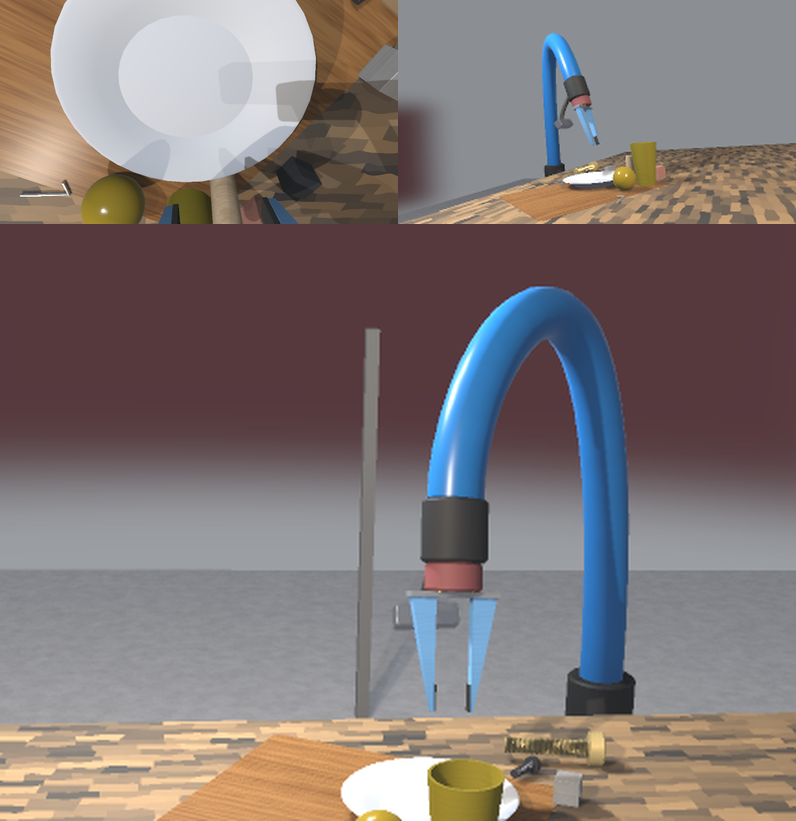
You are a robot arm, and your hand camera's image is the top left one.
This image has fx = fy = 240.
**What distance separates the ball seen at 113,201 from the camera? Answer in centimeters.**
19.9 cm

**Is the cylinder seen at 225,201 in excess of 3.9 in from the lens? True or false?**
True

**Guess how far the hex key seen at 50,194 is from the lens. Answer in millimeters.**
253 mm

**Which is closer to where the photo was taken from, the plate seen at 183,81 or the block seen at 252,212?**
The plate

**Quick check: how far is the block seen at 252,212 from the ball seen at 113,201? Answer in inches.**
5.7 in

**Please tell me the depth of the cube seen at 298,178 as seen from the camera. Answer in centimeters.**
21.3 cm

